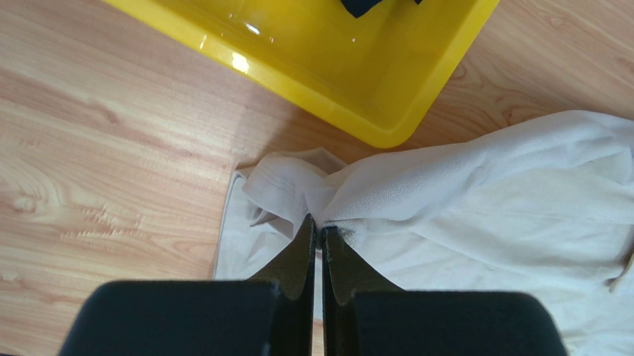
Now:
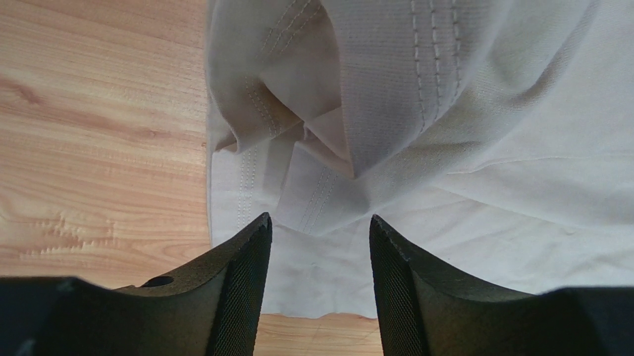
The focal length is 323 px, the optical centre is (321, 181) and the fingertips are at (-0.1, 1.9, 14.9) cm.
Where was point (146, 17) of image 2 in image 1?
[204, 79]
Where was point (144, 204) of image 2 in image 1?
[169, 206]
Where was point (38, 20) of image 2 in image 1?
[134, 73]
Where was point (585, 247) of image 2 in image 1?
[503, 282]
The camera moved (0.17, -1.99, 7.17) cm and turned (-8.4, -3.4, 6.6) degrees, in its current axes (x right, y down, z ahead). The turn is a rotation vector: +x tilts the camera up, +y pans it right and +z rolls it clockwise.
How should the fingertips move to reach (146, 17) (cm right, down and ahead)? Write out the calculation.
Match in image 1: (204, 79)
Lens distortion: small
Corrected for the turn = (204, 79) rotated by (8.4, 3.4, -6.6) degrees = (205, 41)
Disparity in x = 205 - 146 = 59 px
Pixels from centre = 205 - 321 = -116 px
Depth = (focal length * move right - pixels from centre * move ahead) / disparity = (323 * 0.17 - (-116) * 7.17) / 59 = (54.91 - (-831.72)) / 59 = 886.63 / 59 = 15.0 cm
Right of the camera ≈ -8.3 cm
Down from the camera ≈ -7.8 cm
From the fingertips = (right, down, depth) - fingertips = (-8.3, -7.8, 15.0) - (-0.1, 1.9, 14.9) = (-8.2, -9.7, 0.1) cm
If I closed now, would that point be between the fingertips? no
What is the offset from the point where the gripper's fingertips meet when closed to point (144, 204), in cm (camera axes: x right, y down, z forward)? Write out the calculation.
Match in image 1: (169, 206)
Lens distortion: small
Corrected for the turn = (169, 206) rotated by (8.4, 3.4, -6.6) degrees = (193, 174)
Disparity in x = 193 - 144 = 49 px
Pixels from centre = 193 - 321 = -128 px
Depth = (focal length * move right - pixels from centre * move ahead) / disparity = (323 * 0.17 - (-128) * 7.17) / 49 = (54.91 - (-917.76)) / 49 = 972.67 / 49 = 19.9 cm
Right of the camera = (x - centre x) * depth / focal length = (144 - 321) * 19.9 / 323 = -10.9 cm
Down from the camera = (y - centre y) * depth / focal length = (204 - 181) * 19.9 / 323 = 1.4 cm
From the fingertips = (right, down, depth) - fingertips = (-10.9, 1.4, 19.9) - (-0.1, 1.9, 14.9) = (-10.8, -0.5, 5.0) cm
If I closed now, would that point be between the fingertips? no
